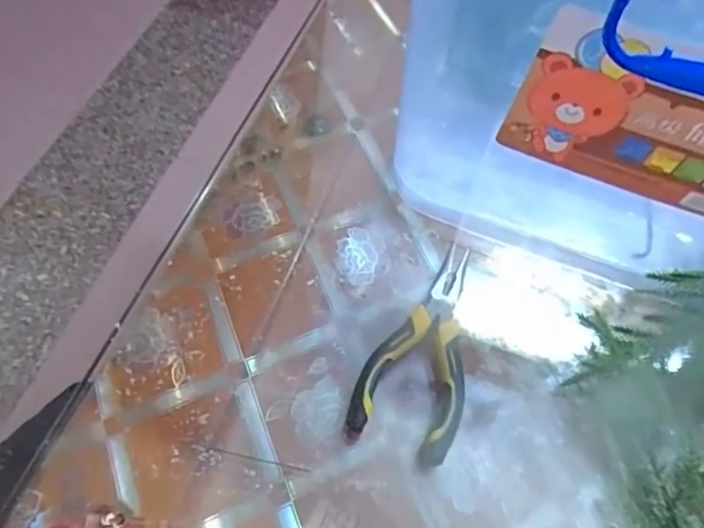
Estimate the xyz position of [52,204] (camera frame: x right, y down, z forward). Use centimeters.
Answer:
(-56.4, -11.1, 105.9)

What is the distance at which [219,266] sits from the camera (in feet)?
1.36

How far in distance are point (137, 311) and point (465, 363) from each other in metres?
0.23

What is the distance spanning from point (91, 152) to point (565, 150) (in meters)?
1.03

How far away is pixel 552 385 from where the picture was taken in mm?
396

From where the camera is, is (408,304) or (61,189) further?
(61,189)

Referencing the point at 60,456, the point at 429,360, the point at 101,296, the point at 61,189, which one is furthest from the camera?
the point at 61,189

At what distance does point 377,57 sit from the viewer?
0.54m

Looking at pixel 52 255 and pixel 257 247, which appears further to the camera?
pixel 52 255

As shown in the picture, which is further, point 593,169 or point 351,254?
point 351,254

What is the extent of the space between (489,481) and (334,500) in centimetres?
9.7

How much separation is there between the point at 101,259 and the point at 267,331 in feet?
2.37

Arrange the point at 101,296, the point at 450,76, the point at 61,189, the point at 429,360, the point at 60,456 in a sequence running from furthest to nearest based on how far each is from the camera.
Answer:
the point at 61,189 → the point at 101,296 → the point at 450,76 → the point at 429,360 → the point at 60,456

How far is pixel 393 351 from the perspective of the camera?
37.9 cm

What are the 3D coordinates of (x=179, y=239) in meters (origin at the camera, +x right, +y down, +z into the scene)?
(-0.129, -0.019, 0.426)

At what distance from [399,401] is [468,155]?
212 mm

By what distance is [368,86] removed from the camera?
523 mm

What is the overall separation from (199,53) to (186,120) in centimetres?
21.7

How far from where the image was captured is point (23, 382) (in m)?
0.88

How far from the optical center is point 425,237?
45.1 centimetres

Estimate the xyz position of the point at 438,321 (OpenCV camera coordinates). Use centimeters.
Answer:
(5.8, 3.9, 39.7)

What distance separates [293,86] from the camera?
0.53 meters

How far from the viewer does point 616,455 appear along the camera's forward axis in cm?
37.3
